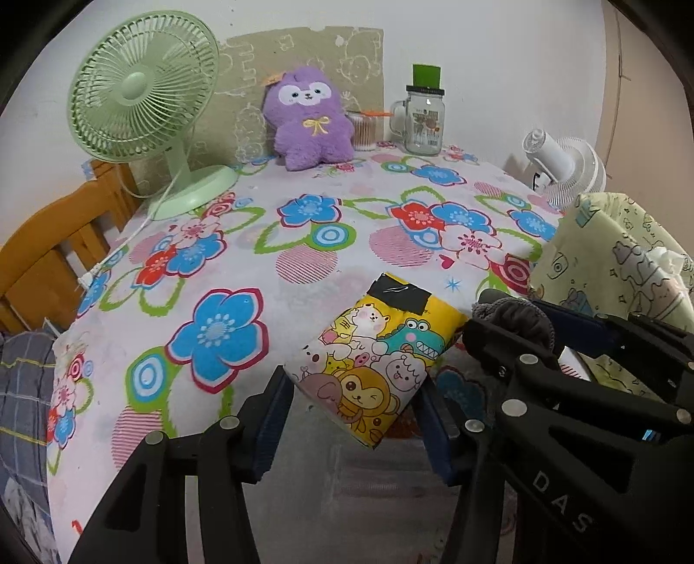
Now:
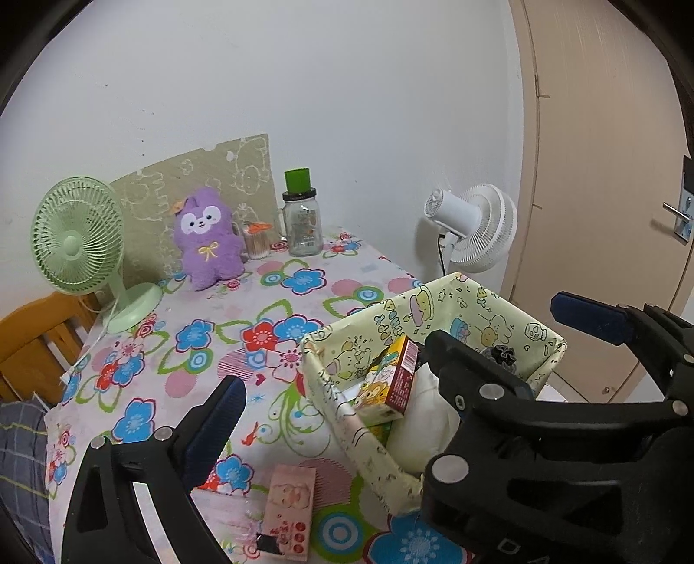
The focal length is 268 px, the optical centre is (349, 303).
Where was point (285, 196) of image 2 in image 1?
[410, 88]
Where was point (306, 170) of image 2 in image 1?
[437, 69]
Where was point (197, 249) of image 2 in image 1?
[301, 121]
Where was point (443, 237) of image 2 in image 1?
[538, 176]
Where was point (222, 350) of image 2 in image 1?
[367, 225]
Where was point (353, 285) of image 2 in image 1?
[495, 189]
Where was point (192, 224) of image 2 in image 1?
[295, 95]
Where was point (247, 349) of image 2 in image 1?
[406, 226]
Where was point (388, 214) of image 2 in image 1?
[486, 142]
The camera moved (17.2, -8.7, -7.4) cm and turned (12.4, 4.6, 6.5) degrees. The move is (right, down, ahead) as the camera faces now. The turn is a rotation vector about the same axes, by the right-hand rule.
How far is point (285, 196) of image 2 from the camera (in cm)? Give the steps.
Match in image 1: (410, 88)
Lens distortion: too large to triangulate
Depth by eye: about 50.2 cm
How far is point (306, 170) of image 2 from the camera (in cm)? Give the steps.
Match in image 1: (437, 69)
Lens distortion: too large to triangulate
Depth by eye: about 48.5 cm
